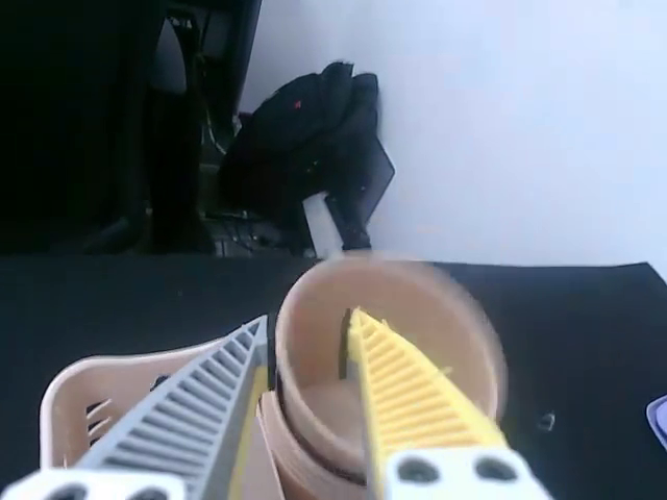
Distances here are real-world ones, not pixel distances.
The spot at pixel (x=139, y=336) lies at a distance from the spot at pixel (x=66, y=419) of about 19.4 cm.
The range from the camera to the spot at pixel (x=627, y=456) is 41.3 cm.
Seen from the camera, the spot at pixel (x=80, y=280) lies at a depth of 37.2 cm.
